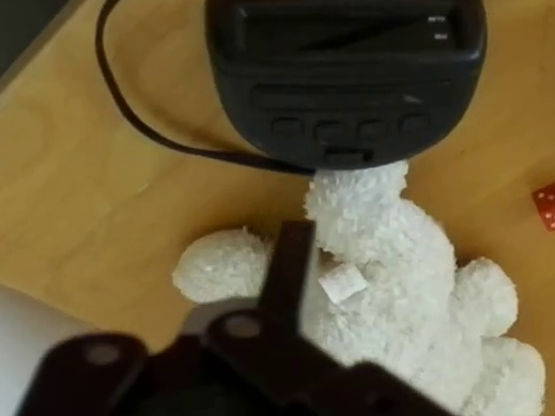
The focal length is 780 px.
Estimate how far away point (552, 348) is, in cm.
46.4
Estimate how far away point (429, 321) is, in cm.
33.6
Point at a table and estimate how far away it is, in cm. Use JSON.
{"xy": [36, 172], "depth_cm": 33.2}
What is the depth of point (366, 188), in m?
0.316
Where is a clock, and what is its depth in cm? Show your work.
Pixel: (345, 59)
Edge pixels: (214, 80), (478, 80)
Span in the image = 478 - 214 = 264 px
Physical span ≈ 9.1 cm
Distance = focal length · physical span / span in the image = 780 · 9.1 / 264 = 26.9 cm
